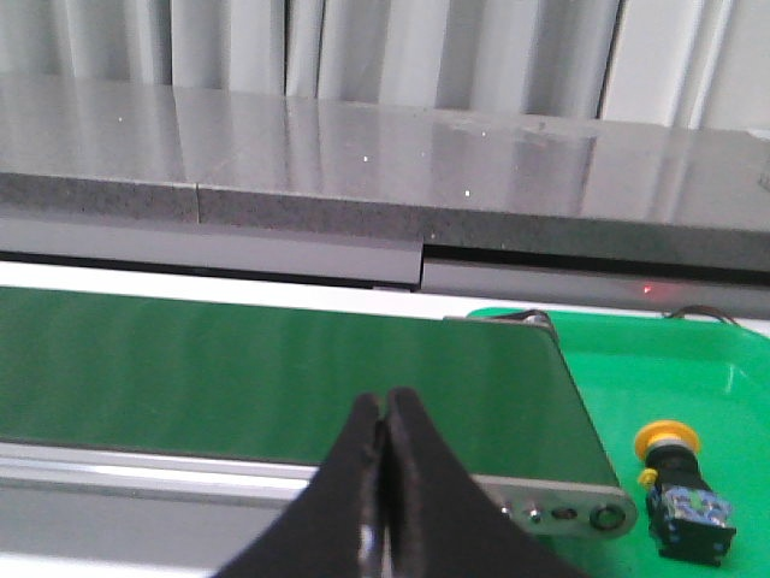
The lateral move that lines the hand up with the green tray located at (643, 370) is 21.6cm right.
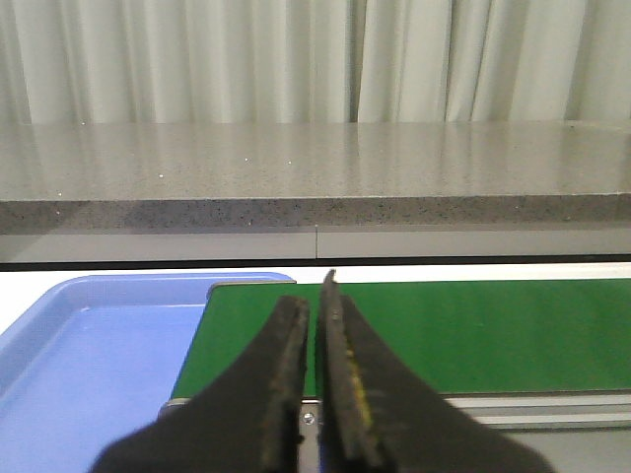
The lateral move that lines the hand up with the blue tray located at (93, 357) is 20.0cm left.
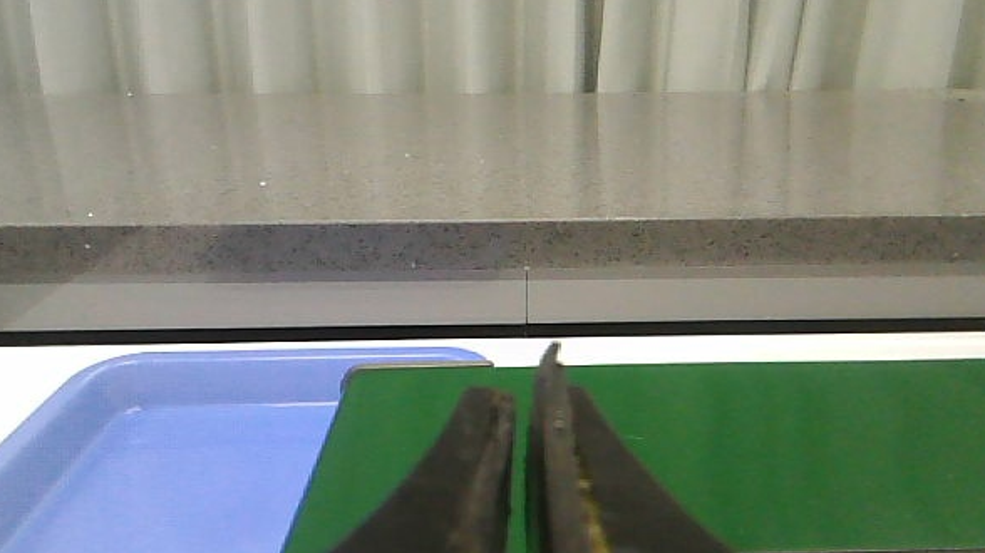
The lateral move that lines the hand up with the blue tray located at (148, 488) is 20.1cm left.
